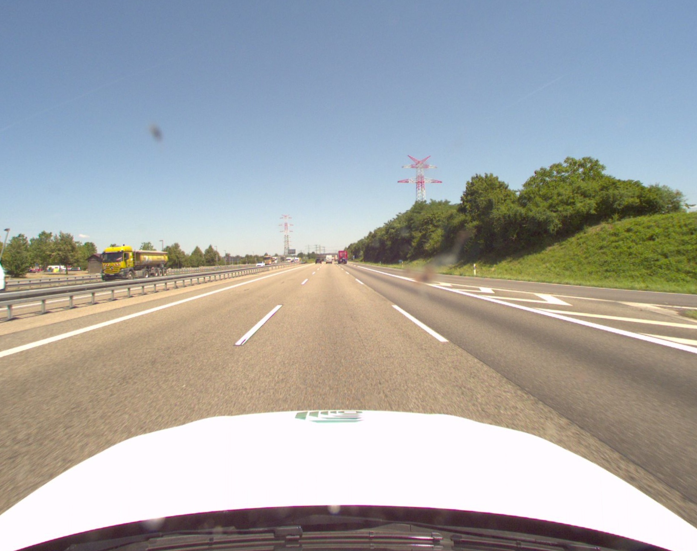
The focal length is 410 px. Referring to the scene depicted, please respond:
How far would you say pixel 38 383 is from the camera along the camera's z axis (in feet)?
16.2

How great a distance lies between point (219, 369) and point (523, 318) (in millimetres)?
7924

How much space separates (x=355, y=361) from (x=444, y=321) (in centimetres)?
445

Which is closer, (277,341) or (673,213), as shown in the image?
(277,341)

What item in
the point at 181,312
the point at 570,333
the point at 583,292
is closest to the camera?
the point at 570,333

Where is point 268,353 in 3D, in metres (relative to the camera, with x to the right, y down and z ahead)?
(-1.34, 1.25, 6.77)

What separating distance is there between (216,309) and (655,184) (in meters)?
35.6

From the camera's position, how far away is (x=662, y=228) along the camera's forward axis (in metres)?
27.2

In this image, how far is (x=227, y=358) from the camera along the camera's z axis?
21.0 ft

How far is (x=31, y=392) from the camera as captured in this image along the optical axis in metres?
4.63

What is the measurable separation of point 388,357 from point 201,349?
125 inches

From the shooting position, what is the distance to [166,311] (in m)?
12.2

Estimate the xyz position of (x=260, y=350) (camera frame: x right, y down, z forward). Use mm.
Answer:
(-1524, 1245, 7018)

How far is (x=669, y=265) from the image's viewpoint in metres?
23.5

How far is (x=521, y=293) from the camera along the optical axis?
18439 mm

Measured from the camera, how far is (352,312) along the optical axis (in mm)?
11934

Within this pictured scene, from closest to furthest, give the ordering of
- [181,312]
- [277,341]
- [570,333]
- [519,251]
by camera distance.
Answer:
[277,341], [570,333], [181,312], [519,251]

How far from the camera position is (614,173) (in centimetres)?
4118

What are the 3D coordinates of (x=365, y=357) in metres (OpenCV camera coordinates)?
(0.23, 1.25, 6.55)

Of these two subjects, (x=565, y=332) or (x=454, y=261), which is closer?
(x=565, y=332)

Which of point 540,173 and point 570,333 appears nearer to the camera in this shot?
point 570,333

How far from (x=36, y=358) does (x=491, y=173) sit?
53.8 metres

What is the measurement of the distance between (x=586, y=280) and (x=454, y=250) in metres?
25.7
